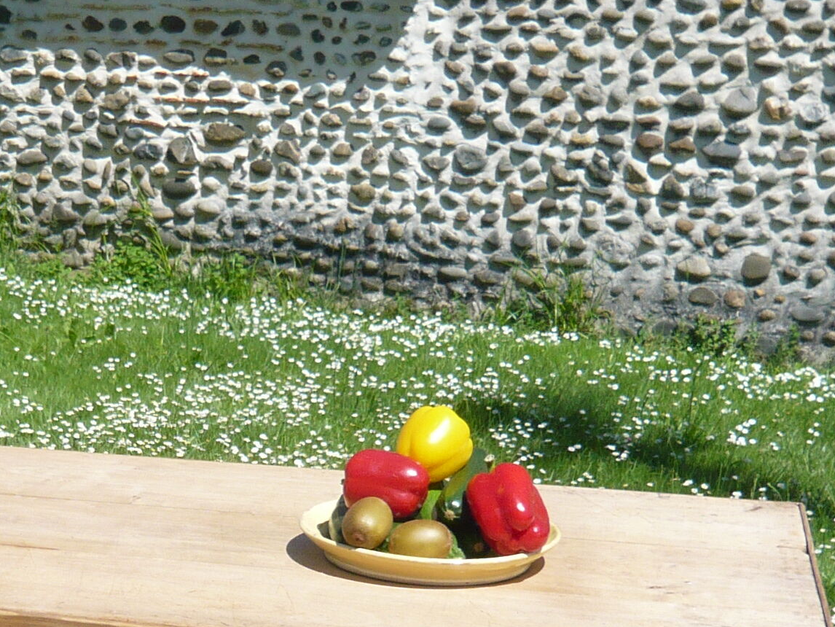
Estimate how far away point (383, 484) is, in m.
2.521
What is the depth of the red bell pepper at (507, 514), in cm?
256.3
